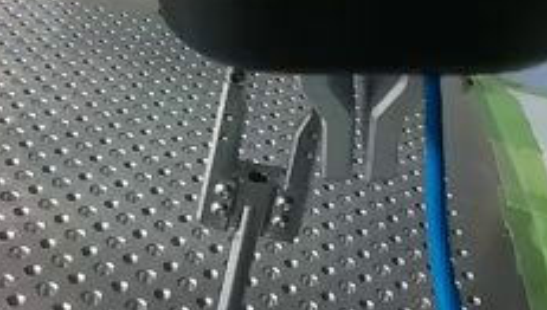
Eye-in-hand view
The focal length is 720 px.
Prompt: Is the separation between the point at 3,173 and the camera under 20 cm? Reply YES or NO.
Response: NO

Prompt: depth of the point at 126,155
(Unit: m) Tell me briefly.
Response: The distance between the lens and the point at 126,155 is 0.437 m.

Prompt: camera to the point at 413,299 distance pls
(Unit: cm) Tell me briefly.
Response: In camera coordinates, the point at 413,299 has a depth of 37.5 cm.

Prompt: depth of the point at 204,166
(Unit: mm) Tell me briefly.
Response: The estimated depth of the point at 204,166 from the camera is 442 mm.

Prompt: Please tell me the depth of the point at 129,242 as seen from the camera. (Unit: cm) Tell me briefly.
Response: From the lens, the point at 129,242 is about 37.1 cm away.

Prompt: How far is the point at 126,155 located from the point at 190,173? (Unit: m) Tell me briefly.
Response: Taking depth into account, the point at 126,155 and the point at 190,173 are 0.041 m apart.

